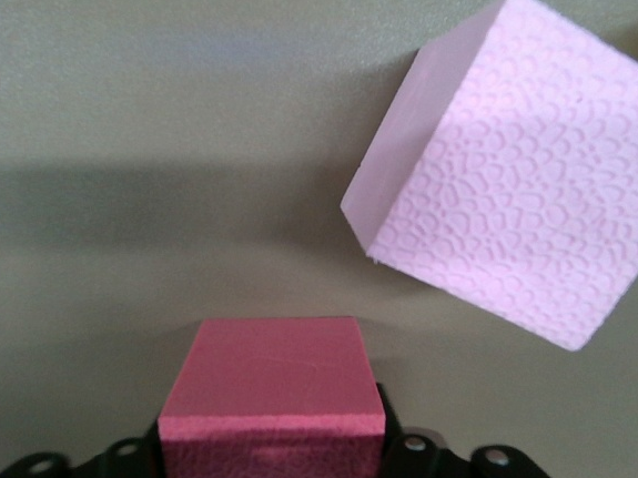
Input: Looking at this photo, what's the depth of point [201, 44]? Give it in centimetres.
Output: The depth is 13.8 centimetres.
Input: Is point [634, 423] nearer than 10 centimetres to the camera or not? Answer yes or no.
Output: no
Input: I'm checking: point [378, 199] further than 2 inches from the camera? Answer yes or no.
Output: yes
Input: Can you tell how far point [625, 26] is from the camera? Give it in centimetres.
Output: Roughly 14.5 centimetres from the viewpoint.
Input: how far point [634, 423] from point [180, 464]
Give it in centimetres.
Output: Roughly 19.2 centimetres.
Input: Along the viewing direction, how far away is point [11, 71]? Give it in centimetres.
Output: Somewhere near 13.7 centimetres.
